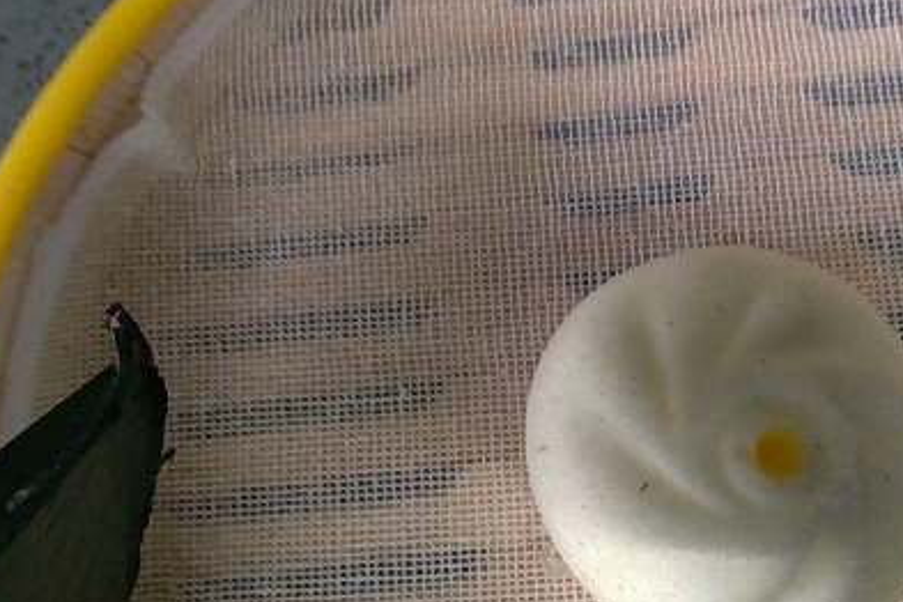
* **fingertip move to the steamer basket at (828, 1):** Right: 2.2 inches, up: 0.7 inches, forward: 2.9 inches.
